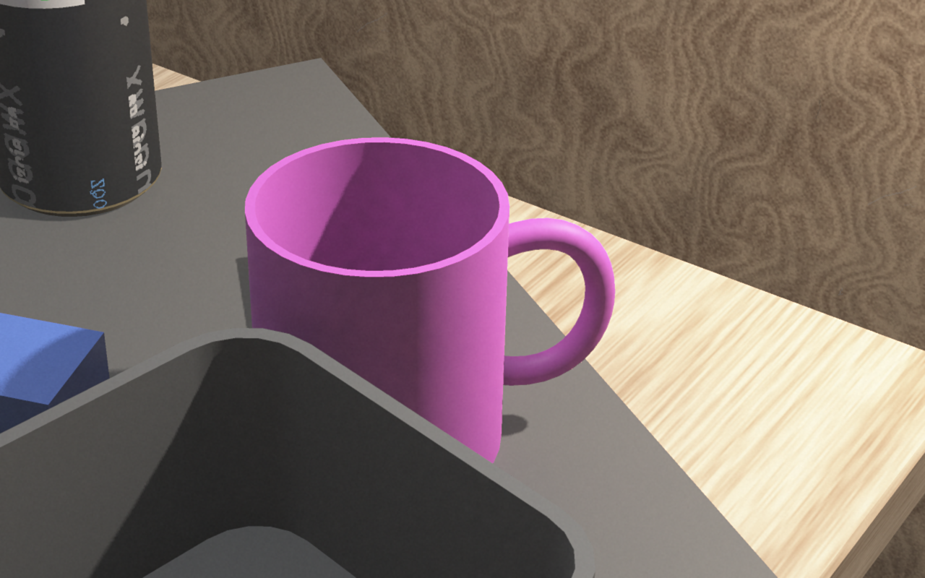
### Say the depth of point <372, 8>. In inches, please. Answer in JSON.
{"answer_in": 41.7}

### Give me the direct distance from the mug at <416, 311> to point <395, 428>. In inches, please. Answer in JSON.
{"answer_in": 1.9}

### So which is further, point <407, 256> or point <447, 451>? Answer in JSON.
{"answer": "point <407, 256>"}

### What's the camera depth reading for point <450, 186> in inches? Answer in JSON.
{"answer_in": 22.6}

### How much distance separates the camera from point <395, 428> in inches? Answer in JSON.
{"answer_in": 19.0}

